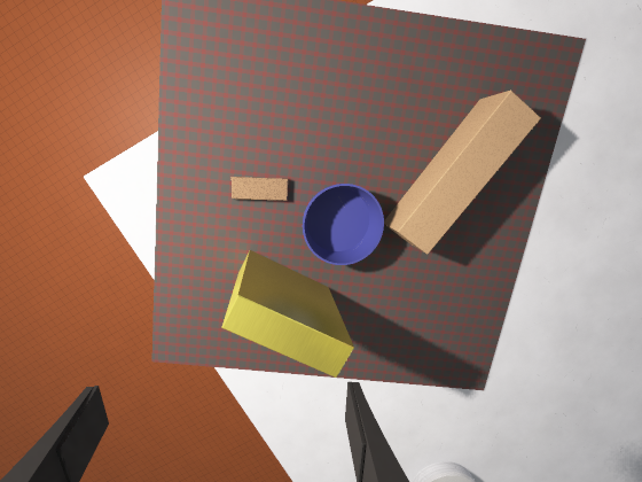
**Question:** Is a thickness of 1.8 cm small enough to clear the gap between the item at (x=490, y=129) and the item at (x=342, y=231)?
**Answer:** No.

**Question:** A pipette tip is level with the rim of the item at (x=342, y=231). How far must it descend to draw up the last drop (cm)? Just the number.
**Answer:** 3.4

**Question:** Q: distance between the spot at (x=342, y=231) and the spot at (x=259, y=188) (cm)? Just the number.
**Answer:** 10.3

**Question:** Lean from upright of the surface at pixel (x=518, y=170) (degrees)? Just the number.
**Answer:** 90

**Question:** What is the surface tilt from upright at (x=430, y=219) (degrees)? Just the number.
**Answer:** 90

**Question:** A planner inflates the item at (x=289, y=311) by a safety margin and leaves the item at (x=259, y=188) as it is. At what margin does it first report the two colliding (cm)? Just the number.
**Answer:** 5.7

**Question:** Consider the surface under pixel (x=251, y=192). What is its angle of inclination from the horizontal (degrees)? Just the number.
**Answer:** 1

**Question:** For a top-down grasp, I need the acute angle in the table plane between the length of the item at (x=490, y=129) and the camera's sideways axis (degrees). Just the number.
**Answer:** 53

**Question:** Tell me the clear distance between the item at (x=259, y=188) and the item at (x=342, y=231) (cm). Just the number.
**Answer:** 2.2

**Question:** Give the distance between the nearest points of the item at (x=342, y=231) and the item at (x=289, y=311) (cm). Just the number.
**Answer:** 3.1

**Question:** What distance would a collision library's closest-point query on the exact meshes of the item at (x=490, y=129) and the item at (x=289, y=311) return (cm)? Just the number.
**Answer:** 9.6

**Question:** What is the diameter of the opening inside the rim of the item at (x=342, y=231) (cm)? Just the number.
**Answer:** 8.1

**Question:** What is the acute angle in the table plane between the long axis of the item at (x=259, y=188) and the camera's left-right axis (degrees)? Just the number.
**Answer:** 3

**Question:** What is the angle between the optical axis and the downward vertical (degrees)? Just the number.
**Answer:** 13

